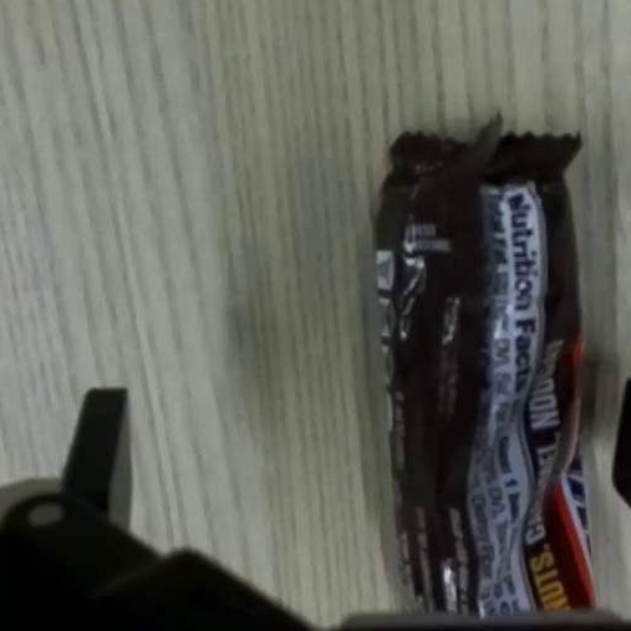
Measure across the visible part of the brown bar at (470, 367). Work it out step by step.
Physical size ≈ 3.3 cm
Edges: (384, 369), (578, 365)
Apparent size = √((578 - 384)² + (369 - 365)²) = 194 px
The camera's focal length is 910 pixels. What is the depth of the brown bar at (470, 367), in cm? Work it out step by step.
Depth = focal length · physical size / apparent size = 910 · 3.3 / 194 = 15.5 cm
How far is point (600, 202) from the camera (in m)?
0.17
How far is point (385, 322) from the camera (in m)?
0.17
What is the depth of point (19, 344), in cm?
20.0
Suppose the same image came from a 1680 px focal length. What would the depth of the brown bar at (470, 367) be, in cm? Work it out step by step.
Depth = focal length · physical size / apparent size = 1680 · 3.3 / 194 = 28.6 cm
